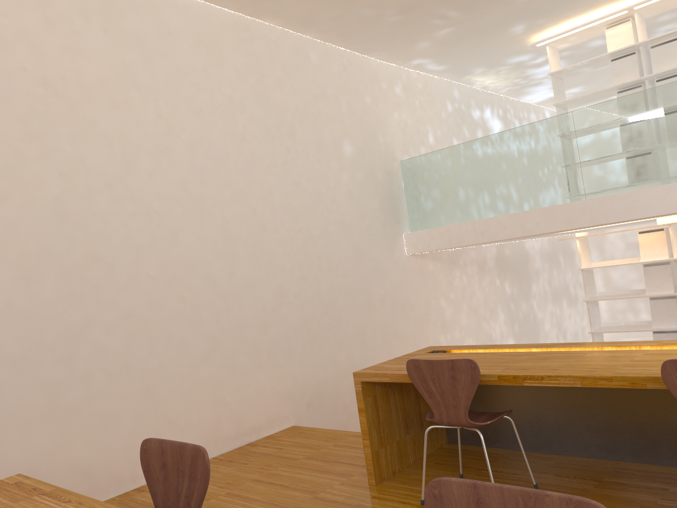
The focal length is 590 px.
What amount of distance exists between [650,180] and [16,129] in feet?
14.7

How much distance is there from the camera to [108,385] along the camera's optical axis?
11.9 ft

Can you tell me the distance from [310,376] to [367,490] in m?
1.85

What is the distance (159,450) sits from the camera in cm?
190

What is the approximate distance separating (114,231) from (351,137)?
8.68ft

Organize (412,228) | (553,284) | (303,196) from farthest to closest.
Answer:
(553,284)
(412,228)
(303,196)

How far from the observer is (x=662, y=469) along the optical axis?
279 centimetres

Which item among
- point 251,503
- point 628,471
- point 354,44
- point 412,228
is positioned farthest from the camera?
point 412,228

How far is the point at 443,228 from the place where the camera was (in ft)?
18.9

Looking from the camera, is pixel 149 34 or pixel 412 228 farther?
pixel 412 228

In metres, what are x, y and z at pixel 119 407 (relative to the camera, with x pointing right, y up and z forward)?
(-1.36, -0.95, 3.65)

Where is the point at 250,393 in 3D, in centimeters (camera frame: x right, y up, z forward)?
(-66, -104, 440)

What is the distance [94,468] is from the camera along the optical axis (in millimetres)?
3489

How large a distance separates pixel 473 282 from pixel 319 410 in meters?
2.92

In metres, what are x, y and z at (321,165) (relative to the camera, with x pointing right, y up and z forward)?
(-0.15, 0.80, 5.30)

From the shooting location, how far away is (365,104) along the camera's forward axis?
19.4ft

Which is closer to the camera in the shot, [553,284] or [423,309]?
[423,309]

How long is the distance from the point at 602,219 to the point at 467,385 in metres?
2.82

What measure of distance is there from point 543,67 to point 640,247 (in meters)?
2.71

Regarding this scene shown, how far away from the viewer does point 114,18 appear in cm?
397

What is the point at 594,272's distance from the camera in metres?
10.0

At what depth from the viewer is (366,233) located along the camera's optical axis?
222 inches

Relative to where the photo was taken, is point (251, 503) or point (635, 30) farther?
point (635, 30)
